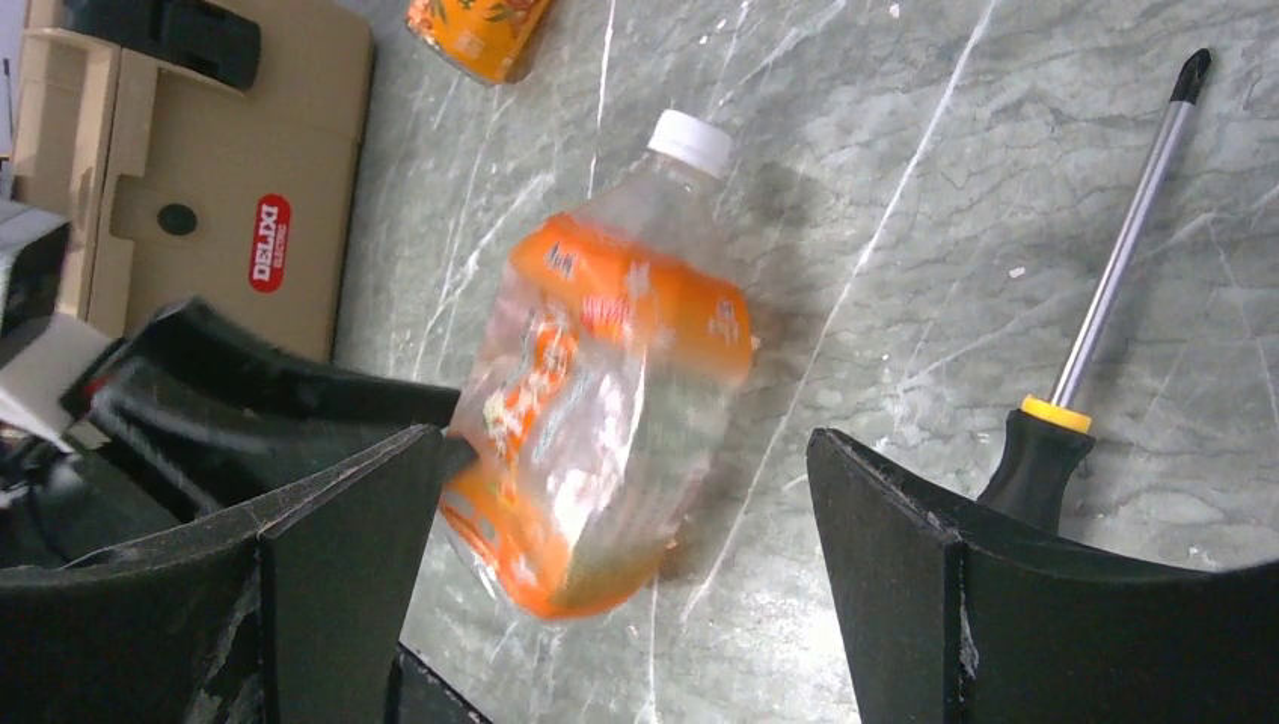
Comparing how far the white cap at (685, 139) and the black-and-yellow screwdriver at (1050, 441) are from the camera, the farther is the white cap.
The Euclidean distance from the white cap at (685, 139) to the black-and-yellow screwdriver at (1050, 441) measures 15.3 centimeters.
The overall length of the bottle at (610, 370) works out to 19.1 centimeters.
